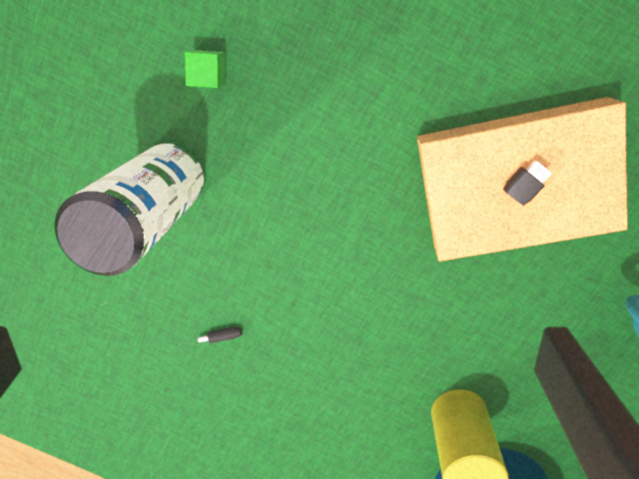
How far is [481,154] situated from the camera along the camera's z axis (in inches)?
14.70

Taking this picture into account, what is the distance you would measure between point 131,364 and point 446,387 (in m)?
0.297

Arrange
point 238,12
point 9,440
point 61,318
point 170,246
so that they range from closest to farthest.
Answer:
point 238,12, point 170,246, point 61,318, point 9,440

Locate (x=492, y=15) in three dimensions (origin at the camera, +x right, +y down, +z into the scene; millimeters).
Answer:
(120, -155, 366)

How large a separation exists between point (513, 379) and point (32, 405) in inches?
18.48

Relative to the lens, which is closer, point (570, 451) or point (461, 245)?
point (461, 245)

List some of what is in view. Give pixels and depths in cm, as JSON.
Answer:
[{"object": "plug", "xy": [526, 183], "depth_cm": 36.6}, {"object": "cylinder", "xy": [466, 437], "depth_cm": 42.9}, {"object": "box", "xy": [512, 144], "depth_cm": 36.9}, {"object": "can", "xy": [128, 210], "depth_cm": 30.0}, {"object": "block", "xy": [205, 69], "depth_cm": 37.2}]

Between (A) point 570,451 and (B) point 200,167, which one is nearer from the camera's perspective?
(B) point 200,167

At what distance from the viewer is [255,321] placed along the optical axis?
475 millimetres

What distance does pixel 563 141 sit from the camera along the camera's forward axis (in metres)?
0.366

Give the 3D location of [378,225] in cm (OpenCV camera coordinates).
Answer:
(4.8, -1.2, 43.1)

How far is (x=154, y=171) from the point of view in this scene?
13.89 inches

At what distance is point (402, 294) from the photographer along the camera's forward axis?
453 mm

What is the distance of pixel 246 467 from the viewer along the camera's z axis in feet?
1.781

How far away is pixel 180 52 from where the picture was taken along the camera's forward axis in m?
0.391

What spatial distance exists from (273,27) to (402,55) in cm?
9.5

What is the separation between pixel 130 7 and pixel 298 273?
241 millimetres

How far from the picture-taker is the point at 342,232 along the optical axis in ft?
1.429
